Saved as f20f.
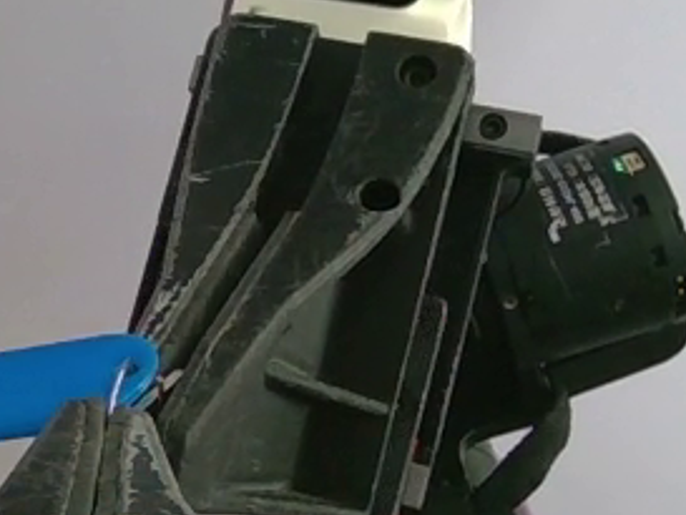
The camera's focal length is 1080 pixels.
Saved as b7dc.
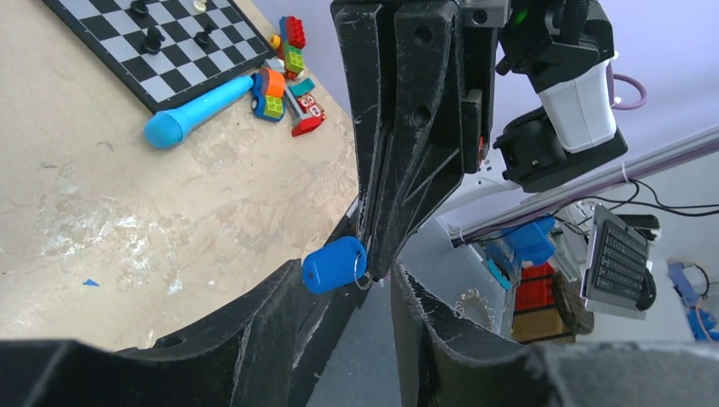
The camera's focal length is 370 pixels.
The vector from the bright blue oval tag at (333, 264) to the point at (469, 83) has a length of 11.3 centimeters.
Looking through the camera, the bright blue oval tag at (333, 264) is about 18.2 centimeters away.
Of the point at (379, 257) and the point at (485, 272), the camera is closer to the point at (379, 257).
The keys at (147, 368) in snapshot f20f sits 15.8 centimeters from the camera.
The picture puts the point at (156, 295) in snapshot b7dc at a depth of 45.9 centimeters.
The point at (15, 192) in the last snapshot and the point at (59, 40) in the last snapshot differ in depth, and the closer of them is the point at (15, 192) in the last snapshot.
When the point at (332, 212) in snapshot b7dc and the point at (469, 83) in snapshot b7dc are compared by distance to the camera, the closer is the point at (469, 83) in snapshot b7dc.
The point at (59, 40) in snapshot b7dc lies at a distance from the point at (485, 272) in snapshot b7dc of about 103.2 centimeters.
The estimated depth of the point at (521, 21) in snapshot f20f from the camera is 85.3 centimeters.
